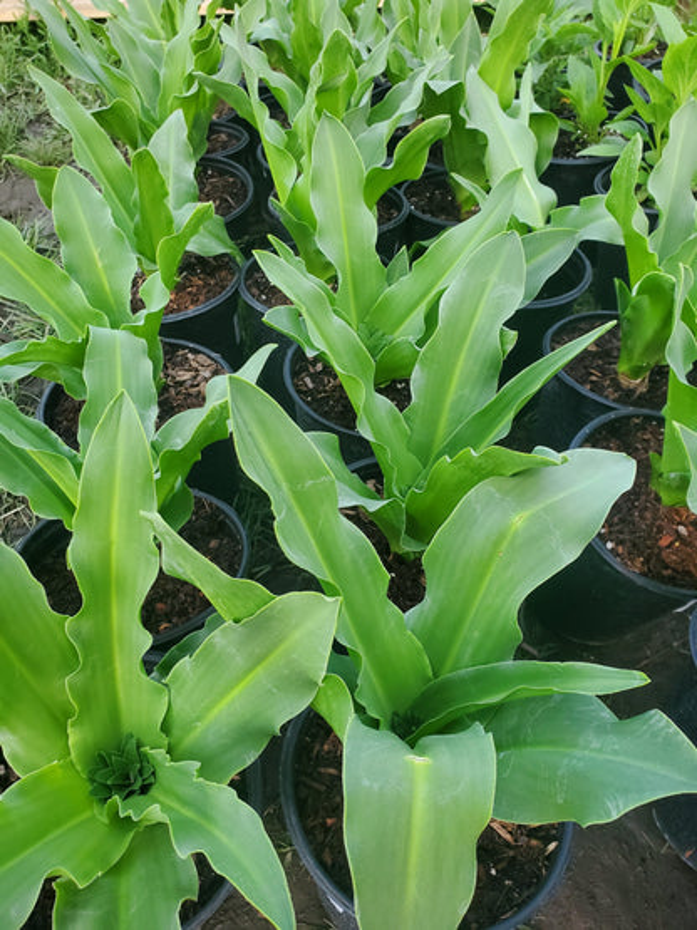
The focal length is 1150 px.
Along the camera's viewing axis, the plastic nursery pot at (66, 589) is 1.05 m out.
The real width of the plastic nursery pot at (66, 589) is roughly 0.20 m.
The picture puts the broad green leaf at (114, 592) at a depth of 0.79 m.
